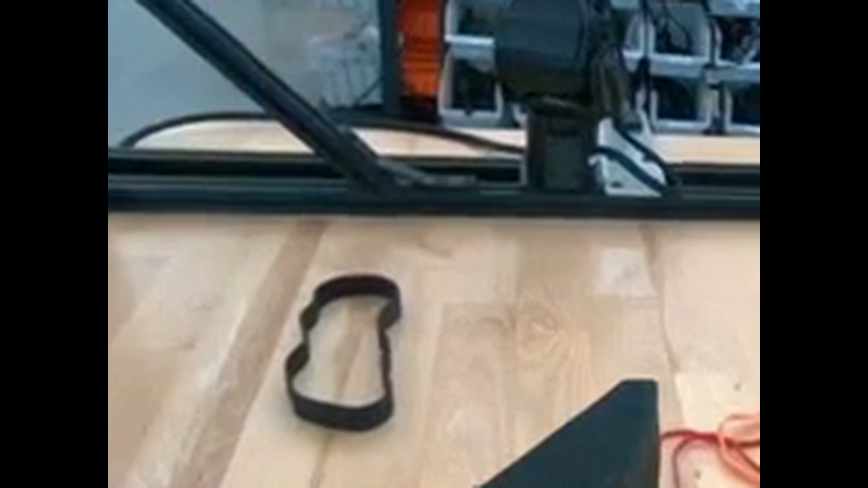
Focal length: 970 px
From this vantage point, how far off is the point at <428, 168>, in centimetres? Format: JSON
{"estimate_cm": 80.3}

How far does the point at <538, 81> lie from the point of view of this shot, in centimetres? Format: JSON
{"estimate_cm": 71.5}

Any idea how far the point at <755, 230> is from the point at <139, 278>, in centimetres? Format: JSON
{"estimate_cm": 43.4}

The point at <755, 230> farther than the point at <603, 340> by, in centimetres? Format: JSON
{"estimate_cm": 12.7}

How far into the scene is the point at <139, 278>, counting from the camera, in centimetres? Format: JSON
{"estimate_cm": 69.2}

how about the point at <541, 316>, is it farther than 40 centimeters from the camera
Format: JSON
{"estimate": true}

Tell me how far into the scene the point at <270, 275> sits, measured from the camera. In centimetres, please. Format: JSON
{"estimate_cm": 68.9}

